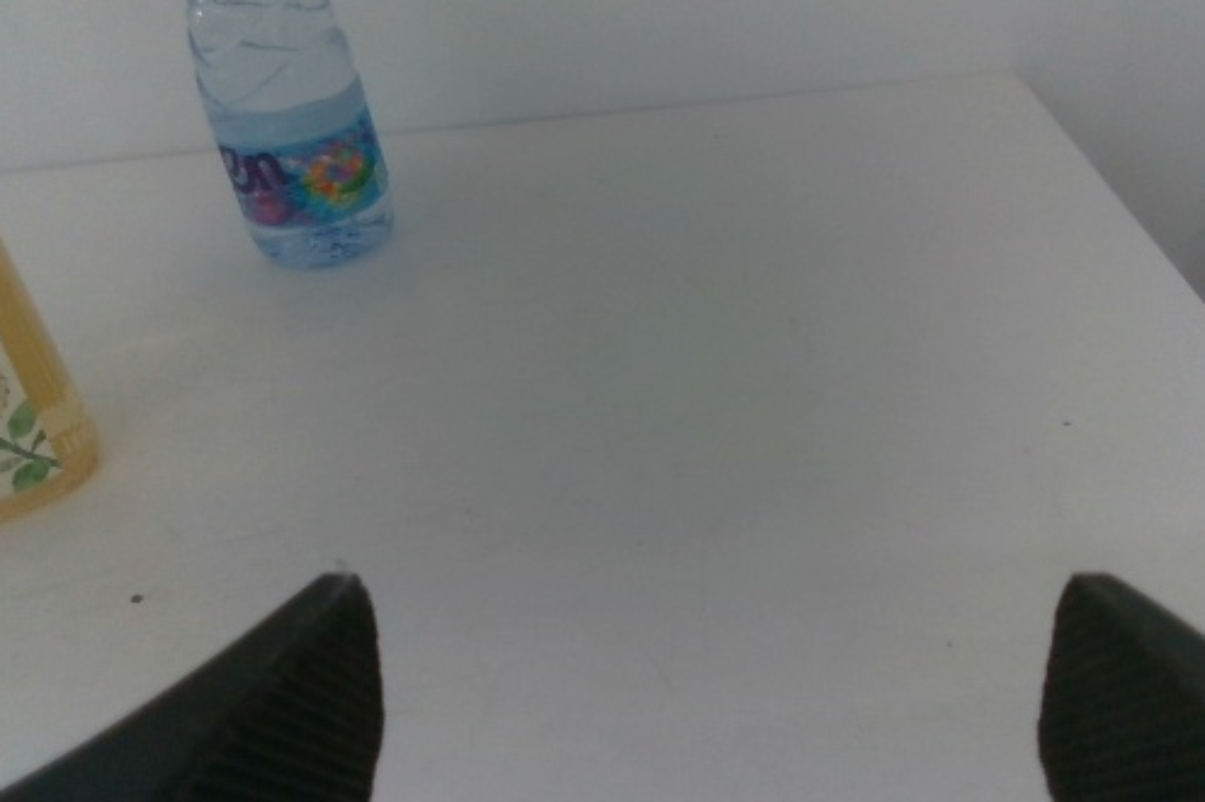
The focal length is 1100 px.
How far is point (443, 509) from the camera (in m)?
0.35
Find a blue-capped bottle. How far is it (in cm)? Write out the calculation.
Position in the image: (283, 98)
Endpoints: (206, 115), (354, 66)
Span in pixels = sqrt((354 - 206)**2 + (115 - 66)**2) = 156 px
True span ~ 6.4 cm
Depth = focal length * true span / span in pixels = 1100 * 6.4 / 156 = 45.1 cm
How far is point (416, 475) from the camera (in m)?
0.37
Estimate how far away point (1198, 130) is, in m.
0.64
